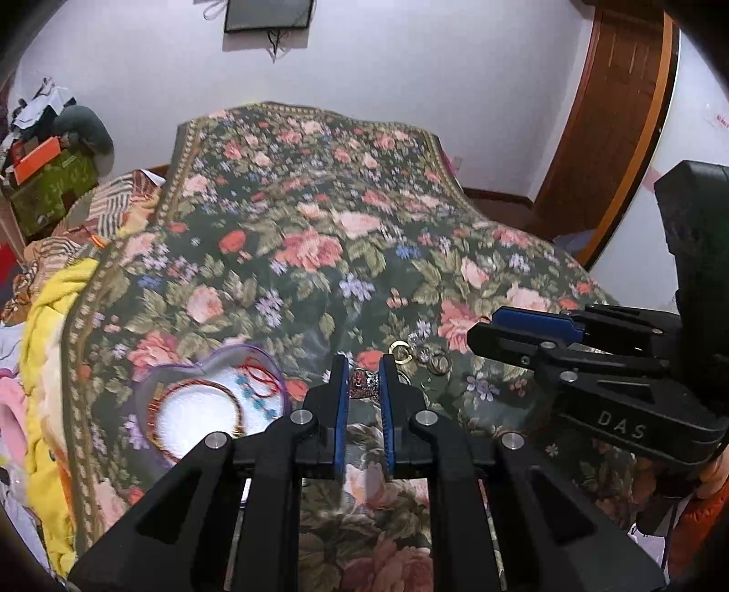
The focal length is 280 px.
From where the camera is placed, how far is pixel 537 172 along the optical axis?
1869mm

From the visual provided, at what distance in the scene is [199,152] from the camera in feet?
1.520

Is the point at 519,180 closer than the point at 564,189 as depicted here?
No

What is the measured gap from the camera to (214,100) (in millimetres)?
1003

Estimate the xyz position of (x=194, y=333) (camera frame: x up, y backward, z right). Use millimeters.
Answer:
(-32, -195, -139)

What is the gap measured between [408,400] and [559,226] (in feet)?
7.451

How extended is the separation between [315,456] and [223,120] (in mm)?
721

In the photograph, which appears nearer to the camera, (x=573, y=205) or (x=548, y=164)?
(x=573, y=205)

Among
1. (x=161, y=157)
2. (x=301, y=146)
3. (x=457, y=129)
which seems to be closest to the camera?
(x=301, y=146)

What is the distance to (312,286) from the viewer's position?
230 millimetres

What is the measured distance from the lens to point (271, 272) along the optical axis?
0.232 m

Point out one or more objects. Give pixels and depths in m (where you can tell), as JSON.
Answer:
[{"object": "floral bedspread", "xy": [318, 255], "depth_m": 0.250}, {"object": "wooden door", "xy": [611, 127]}, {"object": "yellow blanket", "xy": [50, 319]}]

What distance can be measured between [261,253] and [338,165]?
0.426 m

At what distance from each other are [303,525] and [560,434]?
0.189m

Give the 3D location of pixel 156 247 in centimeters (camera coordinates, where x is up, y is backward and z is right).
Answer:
(5.0, -23.8, -22.7)

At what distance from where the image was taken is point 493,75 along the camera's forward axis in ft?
3.978

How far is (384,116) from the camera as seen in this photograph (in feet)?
4.428

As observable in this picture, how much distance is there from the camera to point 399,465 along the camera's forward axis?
0.211ft
